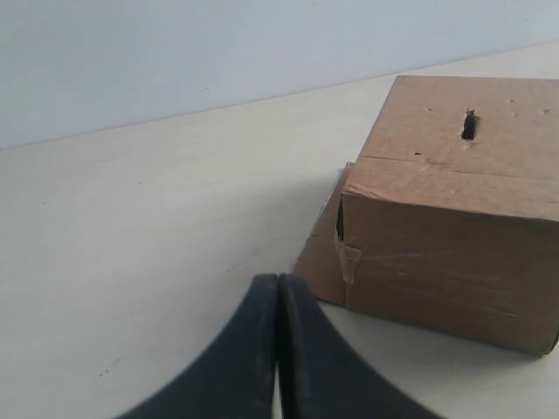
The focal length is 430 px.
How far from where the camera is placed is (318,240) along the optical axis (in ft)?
1.274

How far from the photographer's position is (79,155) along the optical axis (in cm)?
60.6

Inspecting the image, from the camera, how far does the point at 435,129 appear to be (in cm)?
31.5

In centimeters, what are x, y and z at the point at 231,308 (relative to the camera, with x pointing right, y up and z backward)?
(-3.7, -9.5, -34.5)

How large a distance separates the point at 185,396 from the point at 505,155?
271 mm

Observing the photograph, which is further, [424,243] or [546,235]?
[424,243]

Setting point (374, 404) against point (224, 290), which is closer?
point (374, 404)

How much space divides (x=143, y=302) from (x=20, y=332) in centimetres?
10.2

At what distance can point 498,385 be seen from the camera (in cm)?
26.8

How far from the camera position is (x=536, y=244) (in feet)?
0.767

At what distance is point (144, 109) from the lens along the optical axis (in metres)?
0.659

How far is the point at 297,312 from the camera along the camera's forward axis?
0.093 metres

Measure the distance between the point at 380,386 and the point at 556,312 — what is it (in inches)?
9.53

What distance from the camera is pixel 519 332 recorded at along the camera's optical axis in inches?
10.81

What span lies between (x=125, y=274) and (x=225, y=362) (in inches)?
13.82

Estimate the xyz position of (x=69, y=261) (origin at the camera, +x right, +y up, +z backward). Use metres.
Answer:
(-0.203, -0.070, -0.423)

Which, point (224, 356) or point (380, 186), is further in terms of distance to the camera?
point (380, 186)

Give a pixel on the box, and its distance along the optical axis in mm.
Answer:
[454,209], 242 mm
